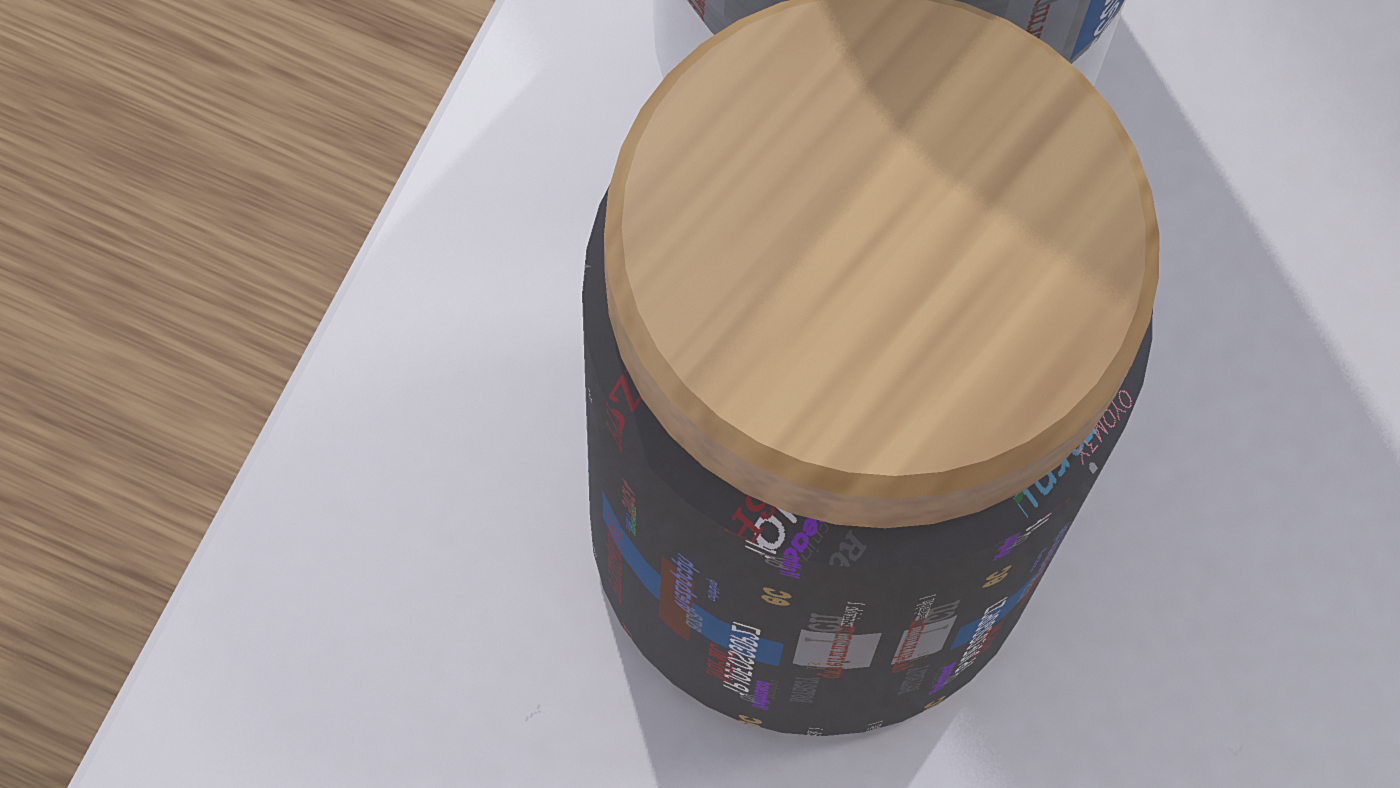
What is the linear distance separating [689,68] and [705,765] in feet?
0.422

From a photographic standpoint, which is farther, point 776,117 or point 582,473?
point 582,473

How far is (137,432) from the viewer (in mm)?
1151

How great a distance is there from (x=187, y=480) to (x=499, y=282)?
75.9 centimetres

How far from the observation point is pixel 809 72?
30.0cm

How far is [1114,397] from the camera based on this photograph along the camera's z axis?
1.001 feet

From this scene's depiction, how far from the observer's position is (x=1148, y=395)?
0.410 metres

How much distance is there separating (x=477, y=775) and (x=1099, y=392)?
138mm

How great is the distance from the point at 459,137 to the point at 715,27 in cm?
5.9

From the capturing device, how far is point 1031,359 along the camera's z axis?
28.8 centimetres

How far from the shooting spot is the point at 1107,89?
429mm

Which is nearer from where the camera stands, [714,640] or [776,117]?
[776,117]

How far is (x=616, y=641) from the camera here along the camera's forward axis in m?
0.393

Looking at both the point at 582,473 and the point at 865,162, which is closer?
the point at 865,162

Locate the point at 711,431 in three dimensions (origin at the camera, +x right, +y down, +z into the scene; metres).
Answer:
(0.001, 0.004, 0.285)

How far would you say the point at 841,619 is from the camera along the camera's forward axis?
0.321m

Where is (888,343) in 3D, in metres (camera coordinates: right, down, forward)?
(0.021, -0.006, 0.288)

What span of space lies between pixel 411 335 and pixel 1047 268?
14.6cm

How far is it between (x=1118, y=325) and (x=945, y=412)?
2.3cm

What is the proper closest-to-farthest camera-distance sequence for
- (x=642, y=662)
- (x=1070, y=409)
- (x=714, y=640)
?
(x=1070, y=409) → (x=714, y=640) → (x=642, y=662)

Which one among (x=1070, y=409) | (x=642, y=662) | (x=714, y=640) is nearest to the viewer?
(x=1070, y=409)

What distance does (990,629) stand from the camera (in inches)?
13.90

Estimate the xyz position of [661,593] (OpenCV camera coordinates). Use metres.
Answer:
(-0.005, 0.027, 0.346)
